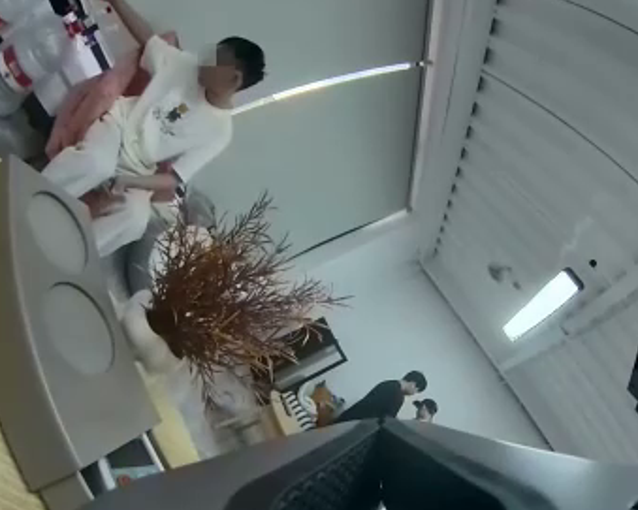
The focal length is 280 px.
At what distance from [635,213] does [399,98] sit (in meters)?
1.99

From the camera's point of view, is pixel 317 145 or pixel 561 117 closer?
pixel 561 117

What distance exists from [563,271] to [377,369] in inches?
93.77

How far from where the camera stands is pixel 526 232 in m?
2.12

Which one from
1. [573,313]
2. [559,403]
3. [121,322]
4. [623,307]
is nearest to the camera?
[121,322]

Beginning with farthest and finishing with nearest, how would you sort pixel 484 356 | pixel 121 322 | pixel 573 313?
1. pixel 484 356
2. pixel 573 313
3. pixel 121 322

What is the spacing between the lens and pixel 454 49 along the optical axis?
5.859 ft

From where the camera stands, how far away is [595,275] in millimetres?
1498

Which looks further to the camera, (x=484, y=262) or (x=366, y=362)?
(x=366, y=362)

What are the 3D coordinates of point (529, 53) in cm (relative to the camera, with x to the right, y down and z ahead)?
(135.2, -144.9, 141.9)

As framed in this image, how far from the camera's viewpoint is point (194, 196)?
212.4 centimetres

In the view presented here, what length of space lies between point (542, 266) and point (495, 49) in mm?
1861

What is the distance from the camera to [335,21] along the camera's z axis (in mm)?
1633

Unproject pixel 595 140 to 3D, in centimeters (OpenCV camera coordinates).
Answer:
(166.0, -78.3, 121.2)

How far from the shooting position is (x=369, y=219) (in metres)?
3.29

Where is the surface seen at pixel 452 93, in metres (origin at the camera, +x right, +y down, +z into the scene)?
(1.051, -1.389, 2.059)

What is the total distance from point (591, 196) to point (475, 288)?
208.7 centimetres

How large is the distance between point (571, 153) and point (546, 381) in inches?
97.24

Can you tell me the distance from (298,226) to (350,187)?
0.66 m

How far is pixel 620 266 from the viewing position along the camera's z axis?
127.5cm

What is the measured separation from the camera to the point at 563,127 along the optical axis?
1.41 meters

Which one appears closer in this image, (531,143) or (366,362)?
(531,143)

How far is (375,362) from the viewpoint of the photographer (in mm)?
3266
